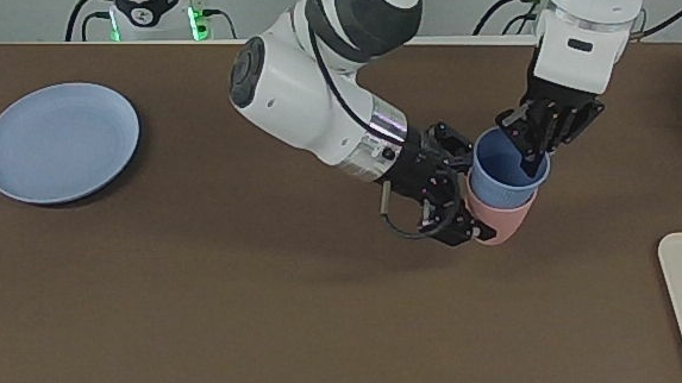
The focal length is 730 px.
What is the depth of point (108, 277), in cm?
97.4
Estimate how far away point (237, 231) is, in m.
1.022
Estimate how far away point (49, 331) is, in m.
0.930
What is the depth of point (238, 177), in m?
1.076
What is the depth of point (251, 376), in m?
0.902
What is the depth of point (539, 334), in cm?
94.2
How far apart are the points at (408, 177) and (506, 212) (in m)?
0.124
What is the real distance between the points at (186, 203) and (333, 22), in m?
0.455
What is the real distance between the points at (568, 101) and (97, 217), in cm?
67.6
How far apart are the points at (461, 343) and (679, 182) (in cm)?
42.2
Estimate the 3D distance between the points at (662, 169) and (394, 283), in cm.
44.8
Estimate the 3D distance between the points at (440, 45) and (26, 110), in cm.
67.0
